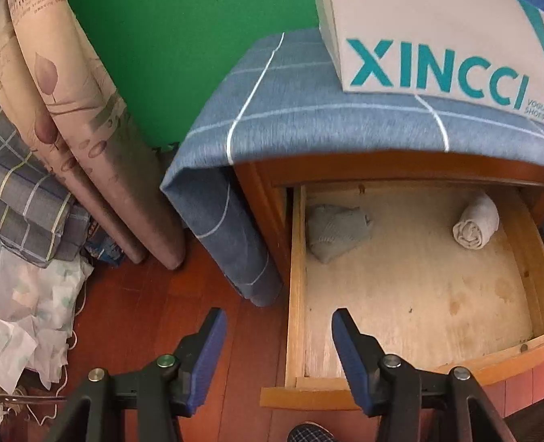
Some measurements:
[request] how far away is the pale roll located at (476, 225) from the camera in this shot
Use a full sentence.
[reply] In camera coordinates, the pale roll located at (476, 225) has a depth of 25.0 centimetres.
[request] Distance of the drawer located at (415, 285) from the lens? Use a full sentence.
[reply] As far as I can tell, the drawer located at (415, 285) is 27.6 centimetres from the camera.
[request] Which would the camera see as farther away: the point at (320, 75) or the point at (329, 368)? Use a full sentence.
[reply] Measured from the camera, the farther of the point at (320, 75) and the point at (329, 368) is the point at (329, 368).
[request] Looking at this photo, is the point at (212, 342) or the point at (109, 136) farther from where the picture was taken? Use a full sentence.
[reply] Between the point at (212, 342) and the point at (109, 136), the object deeper in the scene is the point at (109, 136).
[request] For the point at (245, 342) and the point at (325, 110), which is farther from the camera? Use a full sentence.
[reply] Of the point at (245, 342) and the point at (325, 110), the more remote from the camera is the point at (245, 342).
[request] What's the z-distance of the point at (323, 441) from the camera? Use a full sentence.
[reply] The picture puts the point at (323, 441) at a depth of 31.1 centimetres.
[request] The point at (109, 136) is how far from the pale roll located at (476, 225)? Use a full sentence.
[reply] Measured point to point, the pale roll located at (476, 225) and the point at (109, 136) are 64.1 centimetres apart.
[request] Kindly provide the distance between the point at (329, 368) and the drawer located at (415, 285). Use a full sentence.
[reply] In the real scene, the point at (329, 368) and the drawer located at (415, 285) are separated by 15.4 centimetres, point to point.
